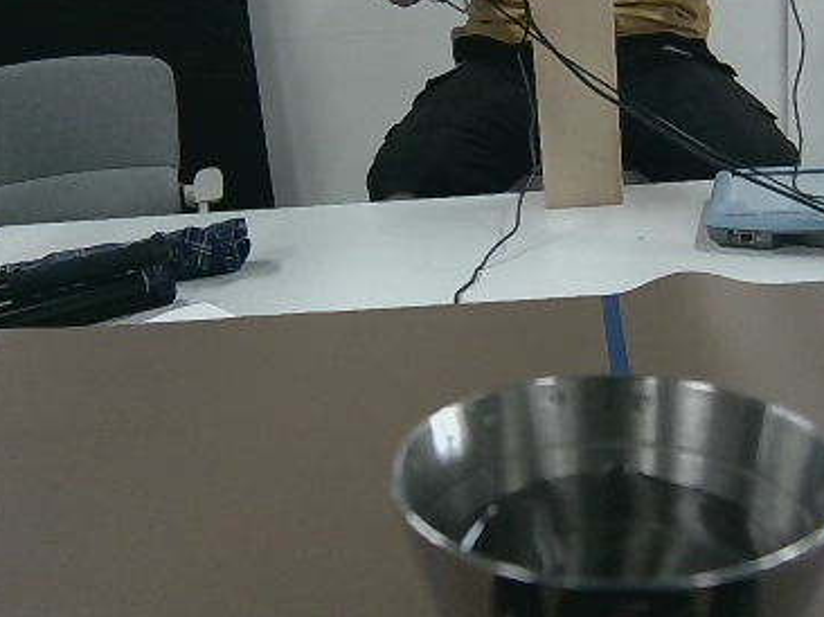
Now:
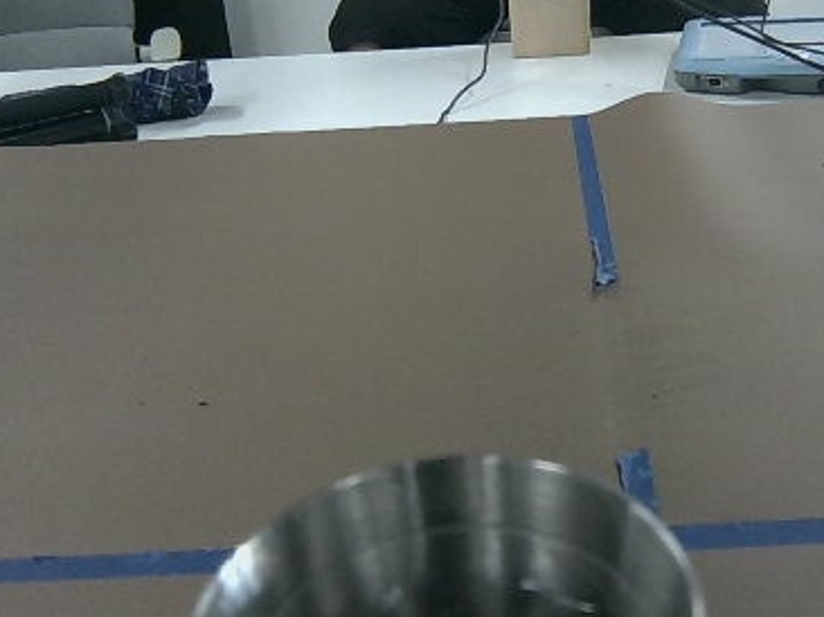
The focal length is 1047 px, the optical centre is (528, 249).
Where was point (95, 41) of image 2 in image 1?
[141, 181]
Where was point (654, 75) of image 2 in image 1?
[687, 226]
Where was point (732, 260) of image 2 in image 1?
hidden
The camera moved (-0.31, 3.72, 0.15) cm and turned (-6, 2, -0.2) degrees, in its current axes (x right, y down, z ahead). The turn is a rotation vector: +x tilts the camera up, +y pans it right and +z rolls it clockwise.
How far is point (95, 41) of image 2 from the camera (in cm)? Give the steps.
Same point in image 1: (141, 181)
Lens distortion: small
Corrected for the turn = (141, 181) rotated by (6, -2, 0.2) degrees = (94, 67)
Disparity in y = 67 - 41 = 26 px
Pixels from centre = 67 - 249 = -182 px
Depth = (focal length · move down - pixels from centre · move ahead) / disparity = (1047 · 3.72 - (-182) · 0.15) / 26 = (3894.84 - (-27.3)) / 26 = 3922.14 / 26 = 150.9 cm
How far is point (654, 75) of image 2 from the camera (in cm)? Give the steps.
Same point in image 1: (687, 226)
Lens distortion: small
Corrected for the turn = (687, 226) rotated by (6, -2, 0.2) degrees = (651, 117)
Disparity in y = 117 - 75 = 42 px
Pixels from centre = 117 - 249 = -132 px
Depth = (focal length · move down - pixels from centre · move ahead) / disparity = (1047 · 3.72 - (-132) · 0.15) / 42 = (3894.84 - (-19.8)) / 42 = 3914.64 / 42 = 93.2 cm
